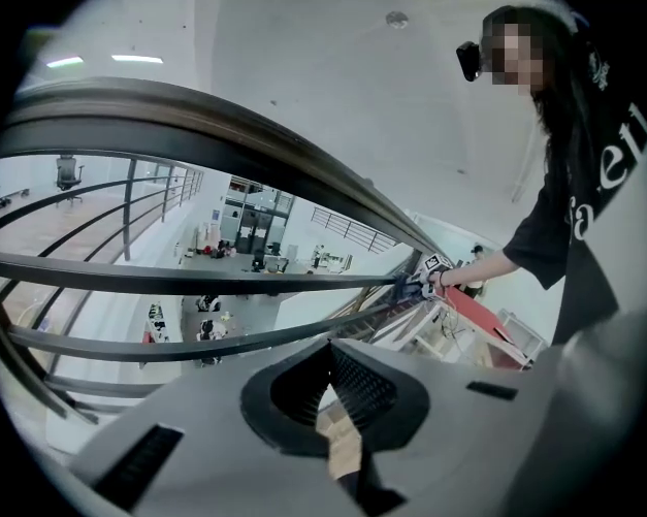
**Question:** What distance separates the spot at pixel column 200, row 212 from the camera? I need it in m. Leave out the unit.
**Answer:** 5.92

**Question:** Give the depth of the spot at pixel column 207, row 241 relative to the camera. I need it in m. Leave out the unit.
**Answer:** 6.51

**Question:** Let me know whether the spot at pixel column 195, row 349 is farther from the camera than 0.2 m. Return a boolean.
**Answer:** true

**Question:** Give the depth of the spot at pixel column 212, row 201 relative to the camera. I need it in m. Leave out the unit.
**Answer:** 6.09

